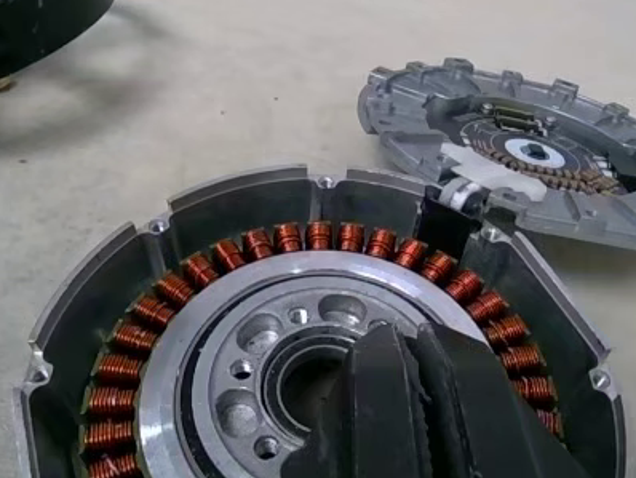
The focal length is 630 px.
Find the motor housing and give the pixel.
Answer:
(309, 403)

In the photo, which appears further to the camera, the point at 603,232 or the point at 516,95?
the point at 516,95

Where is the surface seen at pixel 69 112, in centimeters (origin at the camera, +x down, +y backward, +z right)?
(-3.5, -18.2, -7.0)

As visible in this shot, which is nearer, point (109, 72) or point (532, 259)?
point (532, 259)

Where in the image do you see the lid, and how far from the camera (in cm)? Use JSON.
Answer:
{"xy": [540, 165], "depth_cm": 15.4}

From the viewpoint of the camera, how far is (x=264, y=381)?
10.1 cm

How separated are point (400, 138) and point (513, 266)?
0.133 feet

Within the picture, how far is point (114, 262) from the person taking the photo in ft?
0.368

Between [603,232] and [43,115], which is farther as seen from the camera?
[43,115]

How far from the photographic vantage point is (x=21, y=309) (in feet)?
0.446

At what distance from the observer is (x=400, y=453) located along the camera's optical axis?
0.209 feet

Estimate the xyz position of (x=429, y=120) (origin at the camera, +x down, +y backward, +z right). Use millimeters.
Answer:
(-29, -160, 28)

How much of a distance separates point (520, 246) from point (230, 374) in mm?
58

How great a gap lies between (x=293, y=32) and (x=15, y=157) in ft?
0.325

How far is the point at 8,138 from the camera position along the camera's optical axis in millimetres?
173

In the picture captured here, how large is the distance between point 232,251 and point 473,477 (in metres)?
0.068

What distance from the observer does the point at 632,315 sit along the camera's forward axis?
141 millimetres

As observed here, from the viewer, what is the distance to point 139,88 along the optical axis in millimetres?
192

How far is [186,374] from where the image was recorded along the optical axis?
10.0cm
